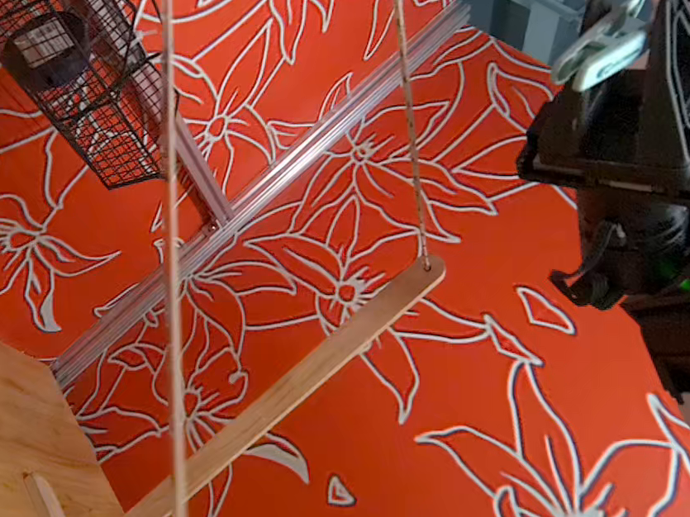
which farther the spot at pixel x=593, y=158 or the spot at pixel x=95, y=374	spot at pixel x=95, y=374
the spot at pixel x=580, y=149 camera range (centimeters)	37
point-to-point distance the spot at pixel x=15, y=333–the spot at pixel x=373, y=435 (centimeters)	56
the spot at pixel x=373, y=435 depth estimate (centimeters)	83
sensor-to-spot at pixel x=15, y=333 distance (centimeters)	77
